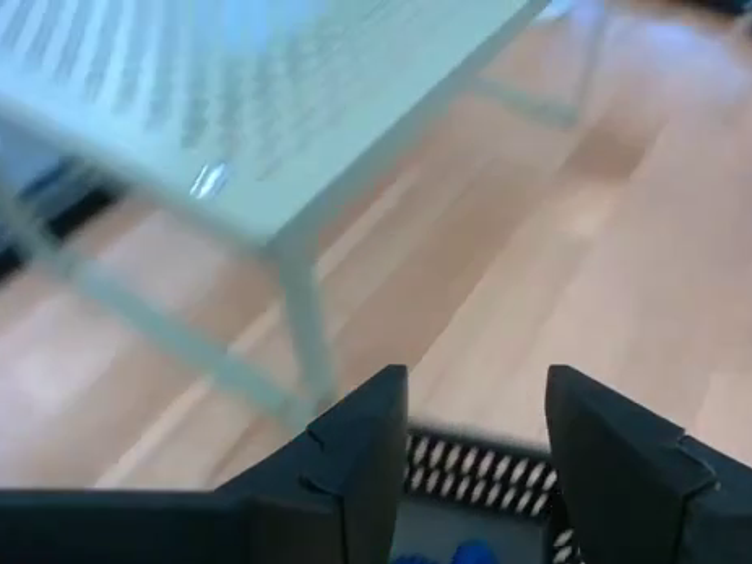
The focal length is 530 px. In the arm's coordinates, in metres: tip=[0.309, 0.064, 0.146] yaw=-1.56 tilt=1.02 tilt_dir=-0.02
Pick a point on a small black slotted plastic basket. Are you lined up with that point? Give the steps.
Small black slotted plastic basket: at (481, 493)
Going straight down, the gripper lands at: (434, 557)
Gap right in the picture ~ 0.019 m
Gap up in the picture ~ 0.023 m
Picture right, in the arm's axes = (cos(yaw), sin(yaw)) = (cos(-1.56), sin(-1.56)) = (0.011, -1.000)
Picture up, in the arm's axes = (-sin(yaw), cos(yaw)) = (1.000, 0.011)
Move = gap right * picture right + gap up * picture up = 0.019 * (0.011, -1.000) + 0.023 * (1.000, 0.011) = (0.023, -0.019) m
New position = tip + move = (0.309, 0.064) + (0.023, -0.019) = (0.332, 0.045) m
Length of the move = sqrt(0.023**2 + (-0.019)**2) = 0.030 m
Lined up (within 0.02 m)? 0.030 >= 0.02, so no
